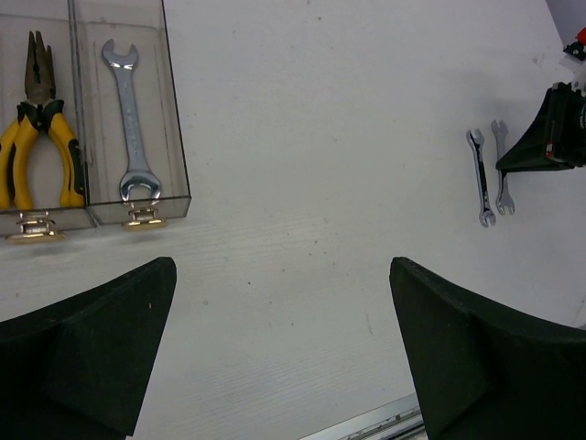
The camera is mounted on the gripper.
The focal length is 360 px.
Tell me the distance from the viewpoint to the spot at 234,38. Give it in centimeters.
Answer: 42.5 centimeters
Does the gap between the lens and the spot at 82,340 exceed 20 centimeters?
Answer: no
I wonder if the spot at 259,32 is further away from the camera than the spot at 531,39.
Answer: no
